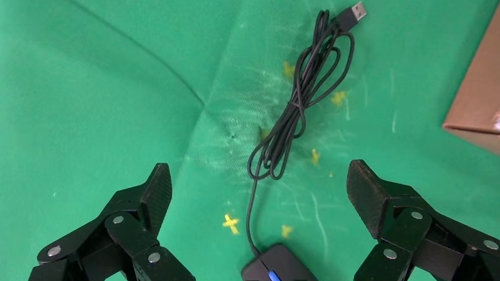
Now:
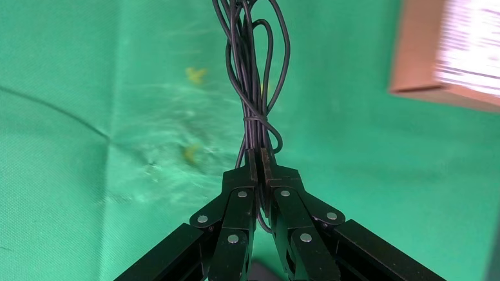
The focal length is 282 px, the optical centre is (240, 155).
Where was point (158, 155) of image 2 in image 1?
[239, 130]
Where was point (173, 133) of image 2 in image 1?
[258, 114]
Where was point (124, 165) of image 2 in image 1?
[209, 132]
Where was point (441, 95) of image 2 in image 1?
[488, 140]
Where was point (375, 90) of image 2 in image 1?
[431, 121]
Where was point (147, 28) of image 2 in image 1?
[262, 18]
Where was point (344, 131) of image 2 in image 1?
[395, 151]
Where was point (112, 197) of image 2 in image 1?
[191, 157]
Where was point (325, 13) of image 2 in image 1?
[408, 42]
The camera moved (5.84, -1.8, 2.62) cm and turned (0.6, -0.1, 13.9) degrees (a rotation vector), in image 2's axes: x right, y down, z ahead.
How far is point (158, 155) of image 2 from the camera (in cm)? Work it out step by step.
Match in image 1: (239, 130)
Lens distortion: small
Corrected for the turn = (239, 130) rotated by (-0.6, 0.1, -13.9) degrees = (234, 134)
Shift in x = 234 - 158 = 76 px
Pixels from centre = 234 - 240 = -6 px
Depth = (focal length * move right - pixels from centre * move ahead) / shift = (282 * 5.84 - (-6) * 2.62) / 76 = (1646.88 - (-15.72)) / 76 = 1662.6 / 76 = 21.9 cm
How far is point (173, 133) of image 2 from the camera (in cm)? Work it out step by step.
Match in image 1: (258, 114)
Lens distortion: small
Corrected for the turn = (258, 114) rotated by (-0.6, 0.1, -13.9) degrees = (248, 114)
Shift in x = 248 - 173 = 75 px
Pixels from centre = 248 - 240 = 8 px
Depth = (focal length * move right - pixels from centre * move ahead) / shift = (282 * 5.84 - 8 * 2.62) / 75 = (1646.88 - 20.96) / 75 = 1625.92 / 75 = 21.7 cm
